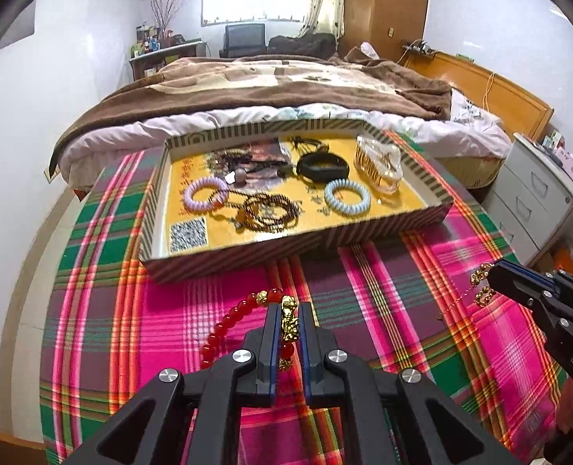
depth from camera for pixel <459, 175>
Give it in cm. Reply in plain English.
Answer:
About 77.8 cm from the camera.
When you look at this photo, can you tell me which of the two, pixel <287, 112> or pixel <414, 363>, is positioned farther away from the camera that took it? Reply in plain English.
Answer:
Pixel <287, 112> lies farther out.
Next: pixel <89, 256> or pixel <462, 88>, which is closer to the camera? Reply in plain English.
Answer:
The closer one is pixel <89, 256>.
